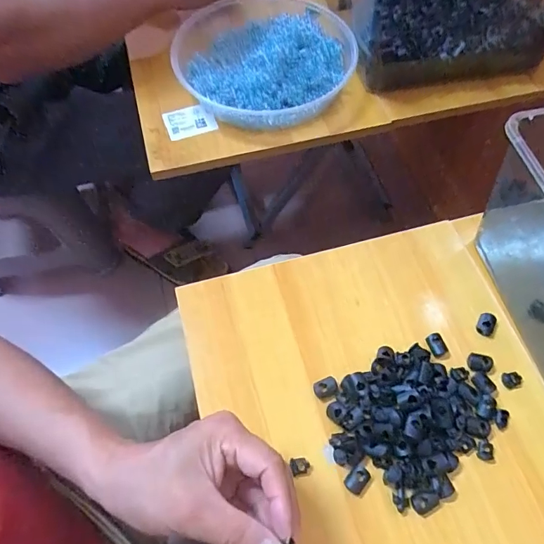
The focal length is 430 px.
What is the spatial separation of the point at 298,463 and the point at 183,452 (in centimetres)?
11.0

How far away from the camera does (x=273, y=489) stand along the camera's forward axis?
263 millimetres

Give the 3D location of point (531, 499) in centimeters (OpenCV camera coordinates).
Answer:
(20.6, 18.0, 32.7)

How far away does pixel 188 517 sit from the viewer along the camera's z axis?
25.1cm

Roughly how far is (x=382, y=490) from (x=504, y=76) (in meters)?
0.55

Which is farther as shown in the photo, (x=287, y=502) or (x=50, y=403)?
(x=50, y=403)

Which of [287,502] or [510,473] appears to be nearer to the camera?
[287,502]

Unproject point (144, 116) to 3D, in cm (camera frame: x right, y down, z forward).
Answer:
(-15.5, -19.0, 53.7)

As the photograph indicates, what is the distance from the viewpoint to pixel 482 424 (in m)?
0.35

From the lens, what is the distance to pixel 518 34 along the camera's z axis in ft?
1.80

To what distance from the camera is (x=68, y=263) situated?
3.179 feet

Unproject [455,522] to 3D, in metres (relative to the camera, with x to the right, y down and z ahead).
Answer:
(0.142, 0.195, 0.323)

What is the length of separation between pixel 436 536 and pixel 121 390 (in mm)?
310

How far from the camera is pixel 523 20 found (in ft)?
1.79

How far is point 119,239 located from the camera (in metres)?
0.96

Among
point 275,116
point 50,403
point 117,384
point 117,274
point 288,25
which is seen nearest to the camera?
point 50,403

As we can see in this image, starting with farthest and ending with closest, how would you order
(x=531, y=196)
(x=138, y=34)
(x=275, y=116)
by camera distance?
(x=138, y=34) → (x=275, y=116) → (x=531, y=196)

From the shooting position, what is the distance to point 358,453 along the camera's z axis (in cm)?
34.0

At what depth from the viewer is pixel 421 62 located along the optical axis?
546 millimetres

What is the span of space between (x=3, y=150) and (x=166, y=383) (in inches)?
18.74

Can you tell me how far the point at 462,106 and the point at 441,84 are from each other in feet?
0.15

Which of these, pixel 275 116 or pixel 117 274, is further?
pixel 117 274

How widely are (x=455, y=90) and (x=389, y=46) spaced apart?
0.12 meters
